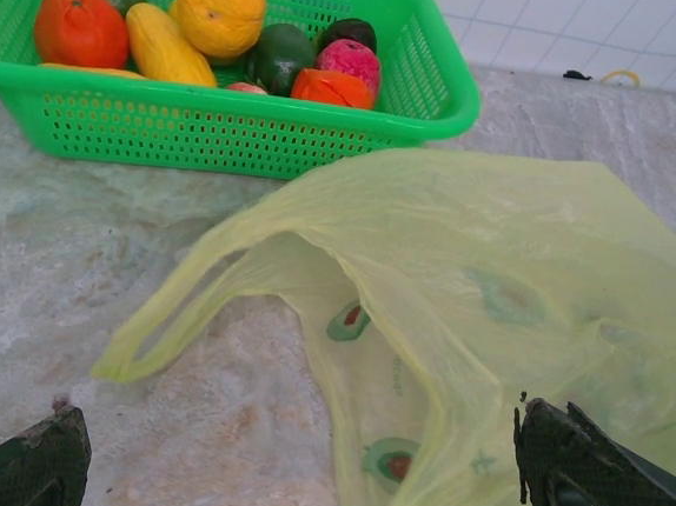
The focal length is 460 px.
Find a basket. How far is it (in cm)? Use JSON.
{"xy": [78, 115], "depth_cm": 30.5}
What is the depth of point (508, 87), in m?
0.567
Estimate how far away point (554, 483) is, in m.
0.083
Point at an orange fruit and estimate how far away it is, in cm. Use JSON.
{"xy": [219, 19], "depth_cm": 35.2}
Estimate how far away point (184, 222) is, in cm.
34.6
